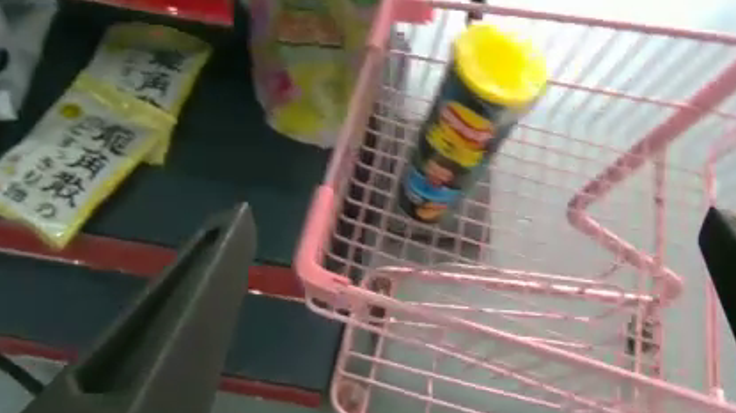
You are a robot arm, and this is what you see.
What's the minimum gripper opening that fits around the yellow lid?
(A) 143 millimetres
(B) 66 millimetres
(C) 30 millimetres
B
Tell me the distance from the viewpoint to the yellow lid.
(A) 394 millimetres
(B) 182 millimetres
A
